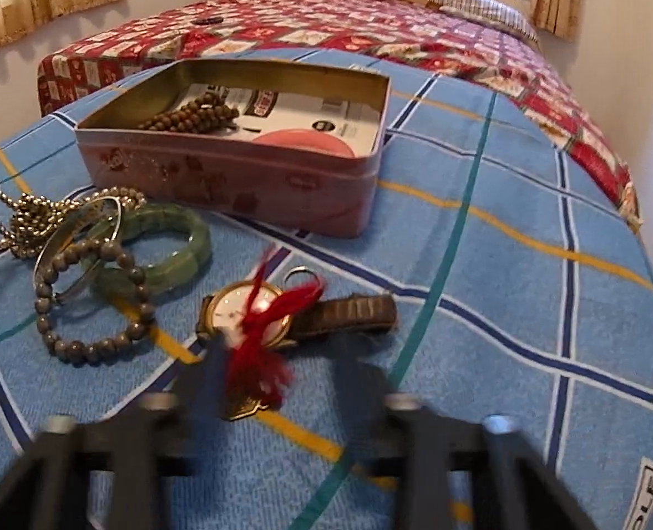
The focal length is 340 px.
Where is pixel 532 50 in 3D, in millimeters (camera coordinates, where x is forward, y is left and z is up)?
(1191, -1064, 1008)

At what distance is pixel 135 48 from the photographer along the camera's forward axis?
544mm

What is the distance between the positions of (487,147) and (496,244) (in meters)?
0.122

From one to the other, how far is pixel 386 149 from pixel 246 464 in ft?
0.743

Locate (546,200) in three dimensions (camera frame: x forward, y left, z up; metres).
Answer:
(0.212, -0.166, 0.045)

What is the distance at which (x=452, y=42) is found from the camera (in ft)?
2.300

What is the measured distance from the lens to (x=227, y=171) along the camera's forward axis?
165mm

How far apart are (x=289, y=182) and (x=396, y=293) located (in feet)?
0.241

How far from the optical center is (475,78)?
16.43 inches

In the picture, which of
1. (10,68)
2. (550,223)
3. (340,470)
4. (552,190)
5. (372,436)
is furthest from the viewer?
(10,68)

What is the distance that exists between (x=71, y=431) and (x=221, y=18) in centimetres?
101.7

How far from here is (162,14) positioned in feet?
3.125

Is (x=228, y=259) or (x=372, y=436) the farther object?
(x=228, y=259)

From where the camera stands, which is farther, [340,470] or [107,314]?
[107,314]

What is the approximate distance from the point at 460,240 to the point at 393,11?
1388 mm

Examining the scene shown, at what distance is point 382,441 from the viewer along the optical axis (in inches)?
2.74

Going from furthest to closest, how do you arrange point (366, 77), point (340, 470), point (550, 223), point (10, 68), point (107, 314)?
point (10, 68) → point (366, 77) → point (550, 223) → point (107, 314) → point (340, 470)

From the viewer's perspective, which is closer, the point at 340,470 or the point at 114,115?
the point at 340,470

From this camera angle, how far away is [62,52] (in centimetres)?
64.5

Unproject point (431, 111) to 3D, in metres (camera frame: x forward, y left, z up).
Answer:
(0.296, -0.106, 0.146)

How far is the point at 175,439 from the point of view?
65mm

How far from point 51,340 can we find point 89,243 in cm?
4.9

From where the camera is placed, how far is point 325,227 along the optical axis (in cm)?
17.8
